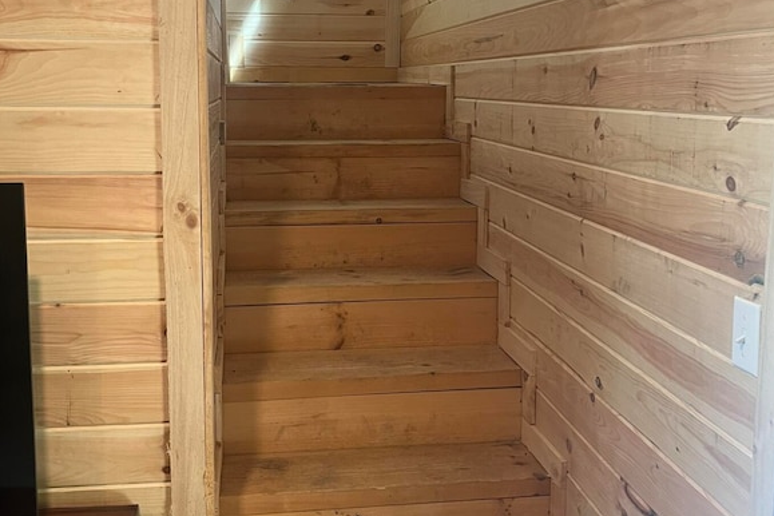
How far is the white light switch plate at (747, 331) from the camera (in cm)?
118.5
